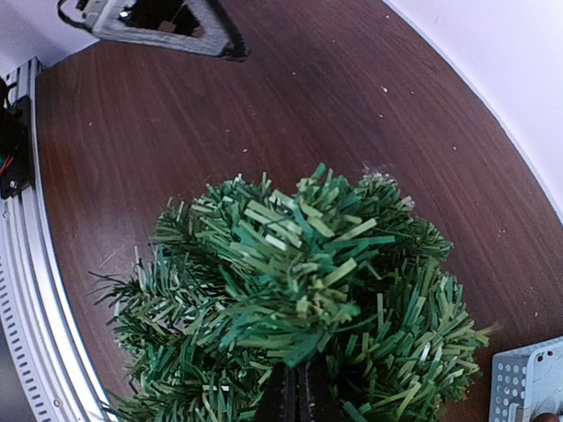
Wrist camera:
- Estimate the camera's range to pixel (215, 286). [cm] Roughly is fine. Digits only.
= 13
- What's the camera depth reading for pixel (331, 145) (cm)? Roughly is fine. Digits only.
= 40
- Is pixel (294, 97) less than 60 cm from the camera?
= yes
